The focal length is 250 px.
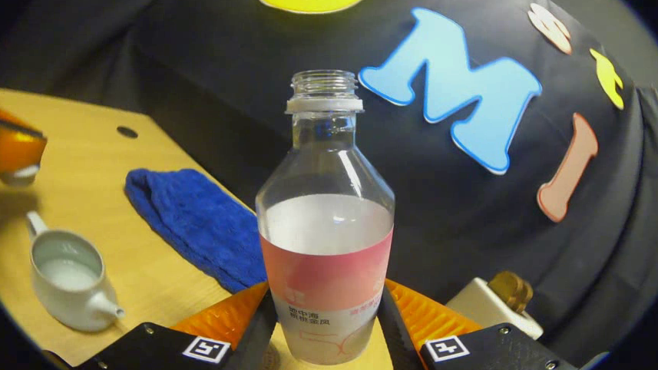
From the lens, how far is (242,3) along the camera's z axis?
45.8 centimetres

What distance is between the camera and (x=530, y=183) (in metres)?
0.390

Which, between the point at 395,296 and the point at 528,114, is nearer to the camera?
the point at 395,296

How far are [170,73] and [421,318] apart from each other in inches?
29.83

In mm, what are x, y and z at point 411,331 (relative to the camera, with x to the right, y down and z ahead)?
(35, 71, 83)

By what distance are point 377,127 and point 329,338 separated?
1.346ft

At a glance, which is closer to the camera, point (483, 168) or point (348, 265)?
point (348, 265)

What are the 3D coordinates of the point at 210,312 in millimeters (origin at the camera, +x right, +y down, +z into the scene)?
(-57, 71, 96)

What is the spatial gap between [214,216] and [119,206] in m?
0.145

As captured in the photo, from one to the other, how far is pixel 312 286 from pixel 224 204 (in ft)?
1.034

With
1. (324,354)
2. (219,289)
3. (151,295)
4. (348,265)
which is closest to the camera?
(348,265)

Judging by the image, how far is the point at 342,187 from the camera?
0.089 meters

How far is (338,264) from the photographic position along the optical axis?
8.4cm

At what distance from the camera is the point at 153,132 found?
1.753 feet

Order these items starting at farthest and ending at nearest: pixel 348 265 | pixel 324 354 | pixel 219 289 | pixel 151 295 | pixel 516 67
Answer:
pixel 516 67
pixel 219 289
pixel 151 295
pixel 324 354
pixel 348 265

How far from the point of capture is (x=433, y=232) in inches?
17.04

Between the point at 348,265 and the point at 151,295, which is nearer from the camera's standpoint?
the point at 348,265

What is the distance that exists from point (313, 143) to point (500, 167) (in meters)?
0.465

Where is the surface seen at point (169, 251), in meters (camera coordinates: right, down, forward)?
(-0.191, 0.092, 0.241)

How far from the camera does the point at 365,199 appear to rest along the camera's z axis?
9.0 cm

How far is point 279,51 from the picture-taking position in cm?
46.5

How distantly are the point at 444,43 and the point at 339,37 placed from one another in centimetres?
23.3

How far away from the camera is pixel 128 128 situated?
46.1 centimetres
